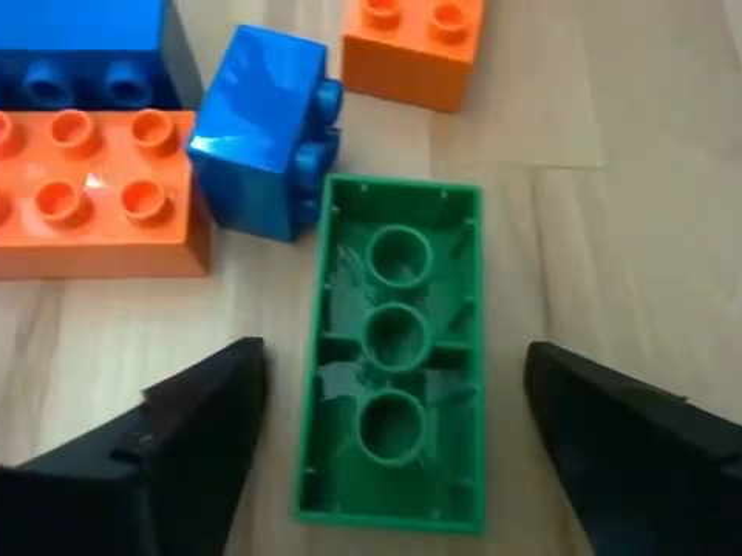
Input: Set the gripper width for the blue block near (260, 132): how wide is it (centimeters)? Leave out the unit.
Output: 2.7
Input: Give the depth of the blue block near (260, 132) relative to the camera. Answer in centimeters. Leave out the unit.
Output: 8.9
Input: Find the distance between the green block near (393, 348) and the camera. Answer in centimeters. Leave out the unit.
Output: 9.1
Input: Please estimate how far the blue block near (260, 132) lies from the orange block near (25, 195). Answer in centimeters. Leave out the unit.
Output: 4.7
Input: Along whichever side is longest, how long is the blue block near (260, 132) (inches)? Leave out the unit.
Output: 1.6
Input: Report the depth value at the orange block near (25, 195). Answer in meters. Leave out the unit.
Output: 0.094
